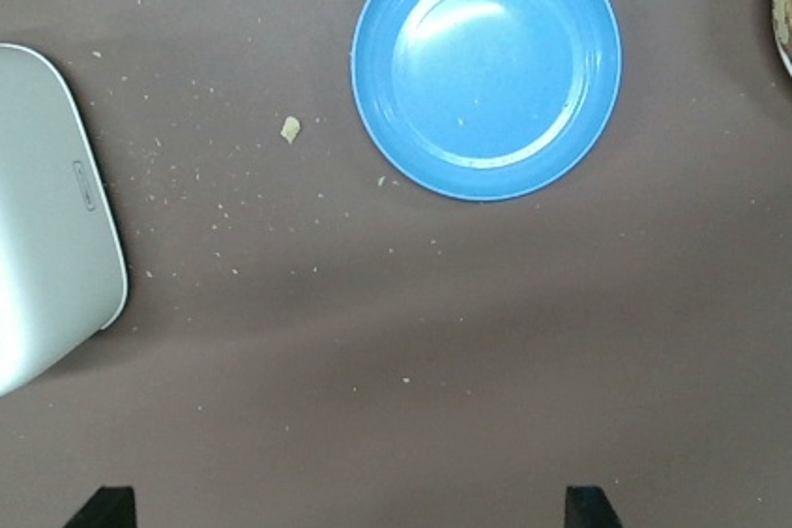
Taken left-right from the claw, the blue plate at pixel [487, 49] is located 7.6 centimeters to the right.
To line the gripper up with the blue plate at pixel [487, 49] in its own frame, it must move 16.1 centimeters up.
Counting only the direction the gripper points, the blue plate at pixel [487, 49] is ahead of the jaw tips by 39.8 centimeters.
